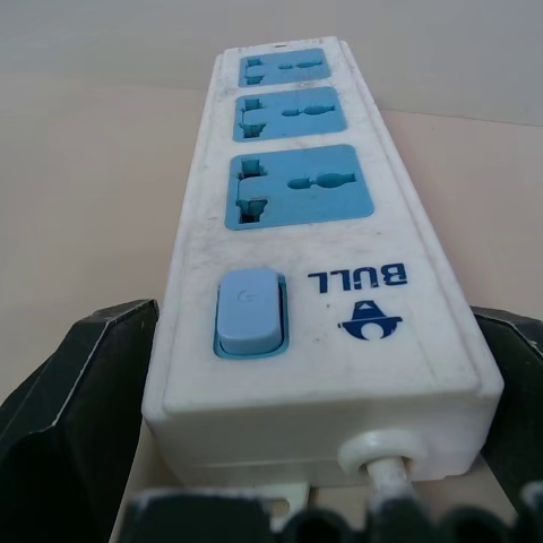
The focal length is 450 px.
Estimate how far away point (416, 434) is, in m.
0.07
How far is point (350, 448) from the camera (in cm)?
7.1
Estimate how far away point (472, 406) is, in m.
0.07
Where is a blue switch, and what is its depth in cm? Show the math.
Location: (248, 310)
Edge pixels: (217, 311), (279, 311)
Span in pixels = 279 - 217 = 62 px
Real span ≈ 1.0 cm
Depth = focal length × real span / span in pixels = 450 × 1.0 / 62 = 7.3 cm
